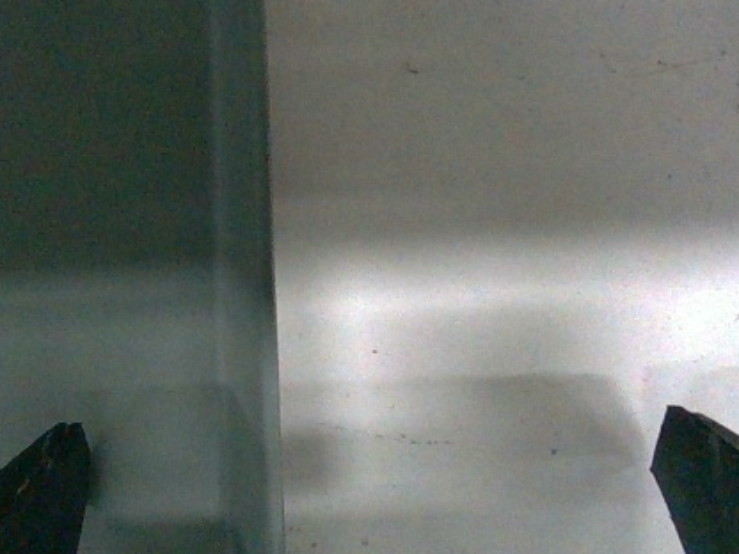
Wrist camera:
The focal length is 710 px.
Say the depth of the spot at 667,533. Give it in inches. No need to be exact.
4 inches
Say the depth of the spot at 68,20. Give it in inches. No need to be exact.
4 inches
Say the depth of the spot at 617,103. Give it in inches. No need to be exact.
5 inches
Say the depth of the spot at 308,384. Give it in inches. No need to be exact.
4 inches
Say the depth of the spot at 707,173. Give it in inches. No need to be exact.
5 inches
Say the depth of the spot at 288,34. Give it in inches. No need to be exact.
5 inches
